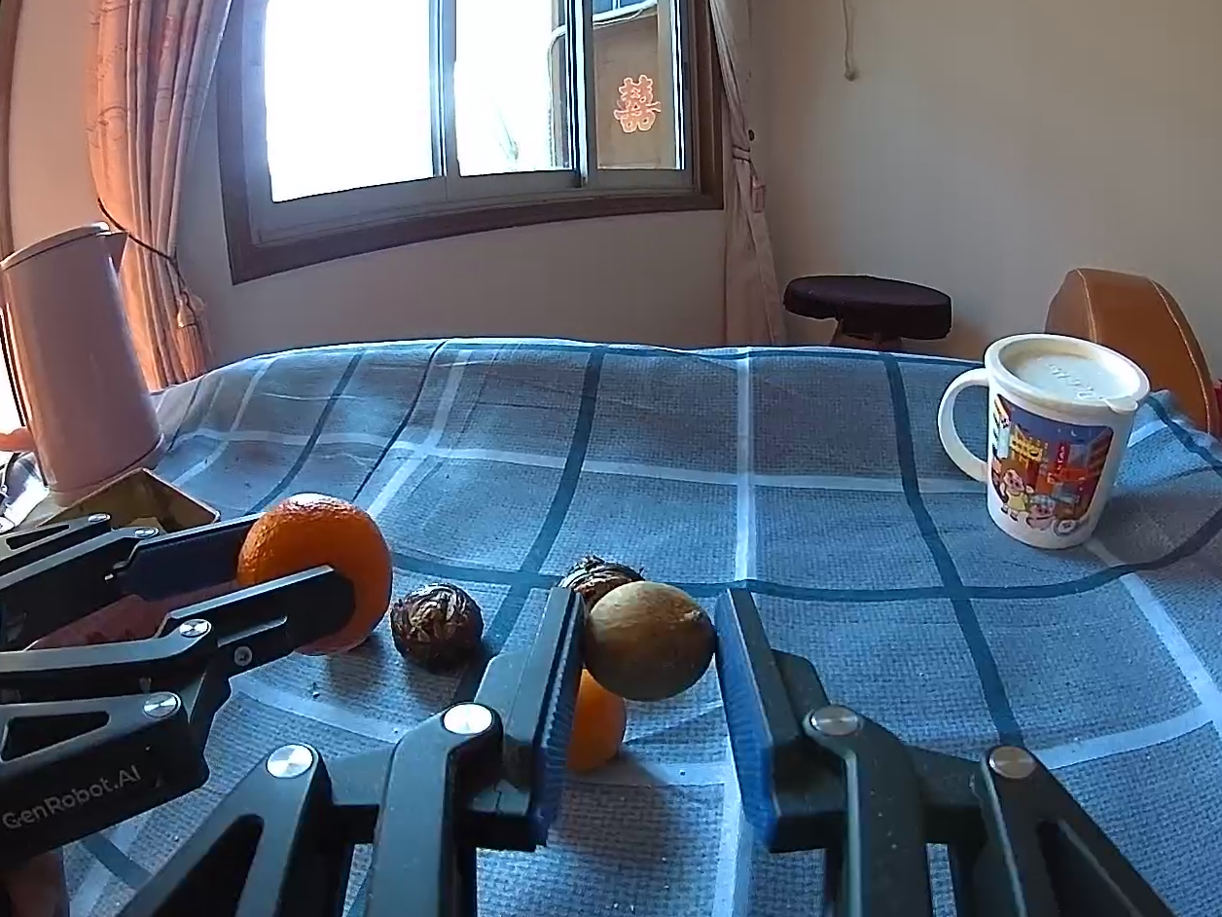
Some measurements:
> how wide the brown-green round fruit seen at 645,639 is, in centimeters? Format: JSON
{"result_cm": 2.6}
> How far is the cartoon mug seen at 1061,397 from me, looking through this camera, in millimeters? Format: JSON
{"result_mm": 236}
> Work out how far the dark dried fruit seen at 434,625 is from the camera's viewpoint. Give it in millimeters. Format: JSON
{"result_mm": 220}
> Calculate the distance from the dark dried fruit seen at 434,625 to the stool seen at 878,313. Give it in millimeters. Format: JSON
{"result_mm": 1892}
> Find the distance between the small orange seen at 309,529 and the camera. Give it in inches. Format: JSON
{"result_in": 5.7}
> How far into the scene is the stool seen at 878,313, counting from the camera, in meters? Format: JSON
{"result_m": 1.828}
